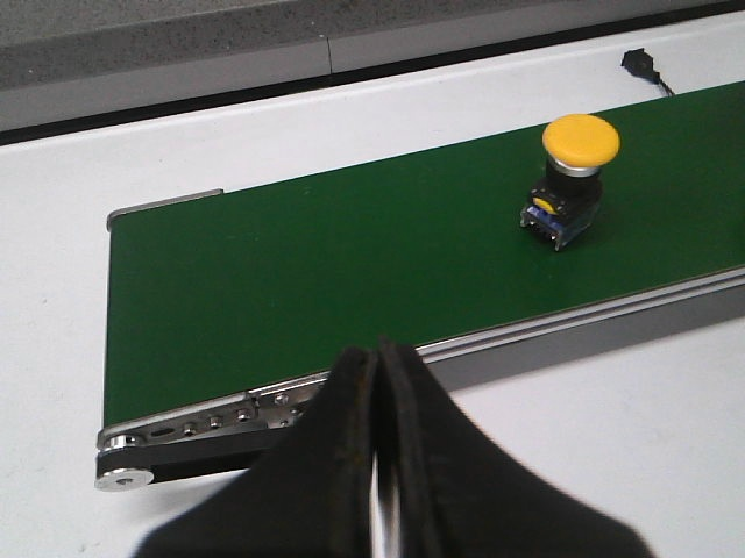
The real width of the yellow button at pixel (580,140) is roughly 3.7 cm.
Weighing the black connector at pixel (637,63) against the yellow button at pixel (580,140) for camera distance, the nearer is the yellow button.
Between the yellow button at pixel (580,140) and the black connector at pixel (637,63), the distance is 30.7 cm.
